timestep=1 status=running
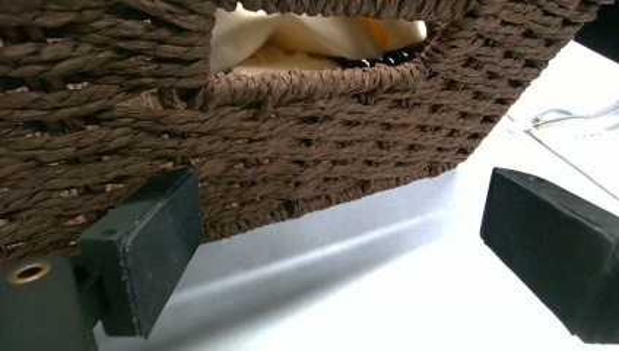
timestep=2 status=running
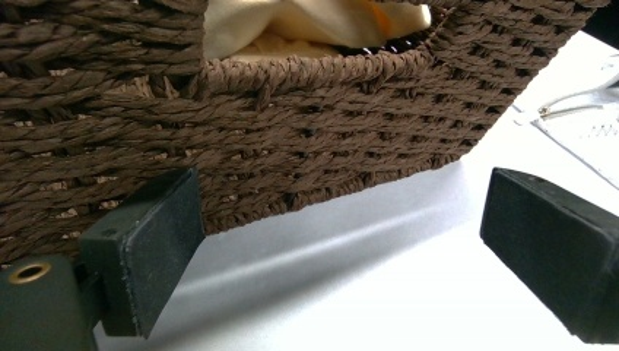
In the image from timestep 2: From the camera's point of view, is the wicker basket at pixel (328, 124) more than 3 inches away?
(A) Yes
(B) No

(A)

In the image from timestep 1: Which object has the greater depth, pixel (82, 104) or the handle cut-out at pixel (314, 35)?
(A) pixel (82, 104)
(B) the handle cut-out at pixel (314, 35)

(B)

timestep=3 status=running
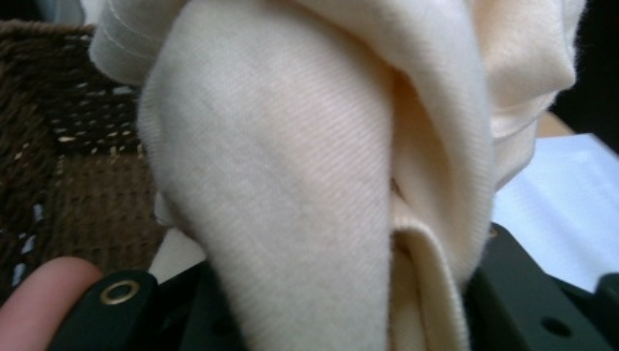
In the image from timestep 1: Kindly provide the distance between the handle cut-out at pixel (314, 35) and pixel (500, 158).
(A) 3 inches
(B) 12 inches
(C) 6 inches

(C)

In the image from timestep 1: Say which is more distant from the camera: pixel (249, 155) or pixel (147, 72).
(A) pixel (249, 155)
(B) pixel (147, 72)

(A)

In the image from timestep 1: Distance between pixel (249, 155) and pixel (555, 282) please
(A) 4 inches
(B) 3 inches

(A)

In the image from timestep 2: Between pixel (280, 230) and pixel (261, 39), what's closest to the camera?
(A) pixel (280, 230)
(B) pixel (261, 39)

(A)

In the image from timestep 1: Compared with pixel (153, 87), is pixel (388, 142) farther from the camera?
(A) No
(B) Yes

(B)

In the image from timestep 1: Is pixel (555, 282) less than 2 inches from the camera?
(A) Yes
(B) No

(B)

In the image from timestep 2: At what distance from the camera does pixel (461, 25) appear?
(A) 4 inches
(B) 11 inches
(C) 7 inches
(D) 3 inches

(A)

